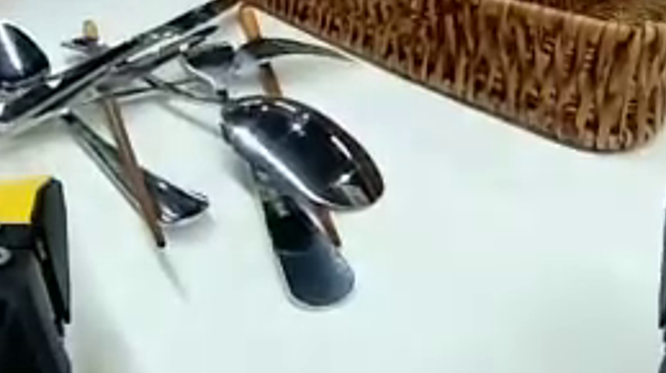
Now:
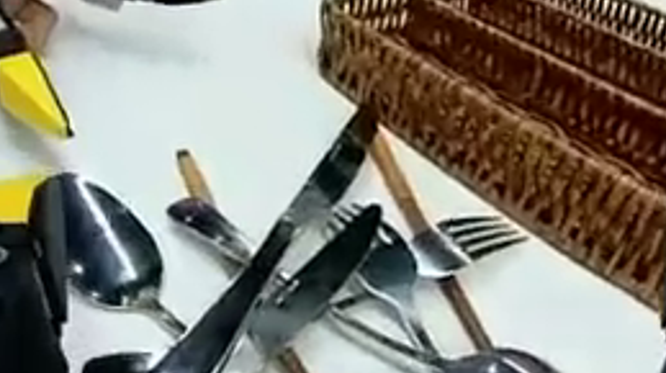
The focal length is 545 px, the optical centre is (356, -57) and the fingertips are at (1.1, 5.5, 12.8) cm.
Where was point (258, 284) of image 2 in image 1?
[106, 60]
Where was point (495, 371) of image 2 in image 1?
[268, 109]
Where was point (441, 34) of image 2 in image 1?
out of view
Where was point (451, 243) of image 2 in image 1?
[272, 44]
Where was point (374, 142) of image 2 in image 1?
[241, 11]
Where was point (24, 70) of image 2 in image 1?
out of view
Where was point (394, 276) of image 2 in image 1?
[215, 62]
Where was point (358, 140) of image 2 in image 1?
[221, 4]
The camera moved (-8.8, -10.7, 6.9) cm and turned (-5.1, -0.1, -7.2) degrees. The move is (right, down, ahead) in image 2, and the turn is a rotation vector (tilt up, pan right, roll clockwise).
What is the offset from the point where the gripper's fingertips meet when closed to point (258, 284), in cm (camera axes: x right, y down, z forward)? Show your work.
Match in image 1: (106, 60)
Lens distortion: too large to triangulate
Depth: about 17.1 cm
Right of the camera: about -3.6 cm
Down from the camera: about 12.7 cm
Offset = (right, down, depth) - fingertips = (-3.6, 12.7, 17.1) - (1.1, 5.5, 12.8) = (-4.7, 7.2, 4.3) cm
Between the fingers? no
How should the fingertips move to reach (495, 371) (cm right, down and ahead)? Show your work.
Match in image 1: (268, 109)
Lens distortion: too large to triangulate
Depth: about 14.1 cm
Right of the camera: about 4.8 cm
Down from the camera: about 14.9 cm
Offset = (right, down, depth) - fingertips = (4.8, 14.9, 14.1) - (1.1, 5.5, 12.8) = (3.7, 9.4, 1.3) cm
Between the fingers? no
